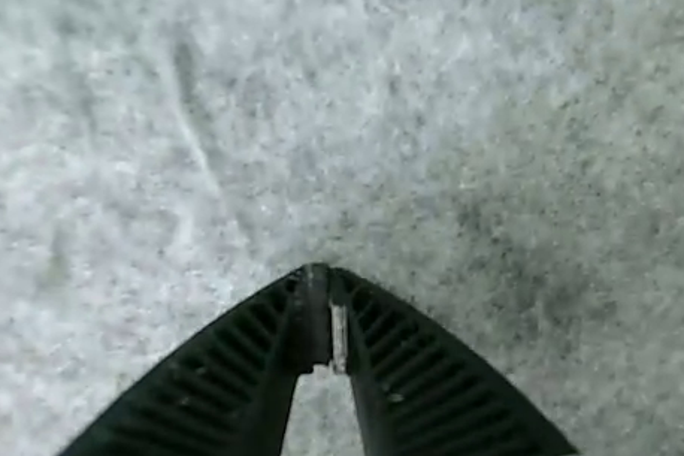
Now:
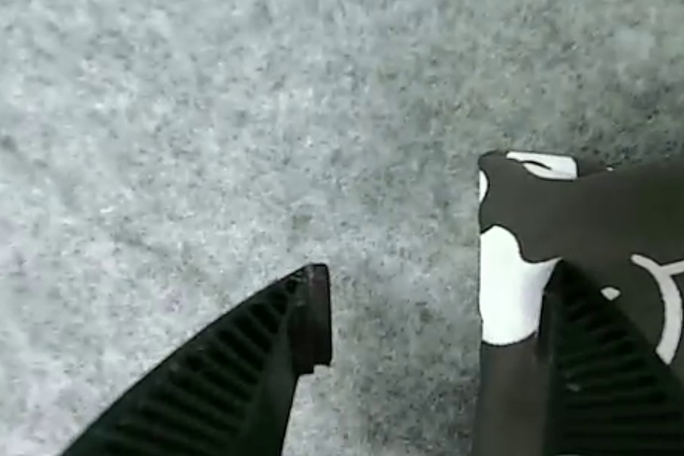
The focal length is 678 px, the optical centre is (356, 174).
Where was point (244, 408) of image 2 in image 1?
on the gripper
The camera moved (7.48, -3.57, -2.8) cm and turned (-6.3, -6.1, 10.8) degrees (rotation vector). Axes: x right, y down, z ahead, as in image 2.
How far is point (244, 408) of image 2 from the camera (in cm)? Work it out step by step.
In image 1: it moves with the camera, so can't triangulate
Depth ~ 9.3 cm
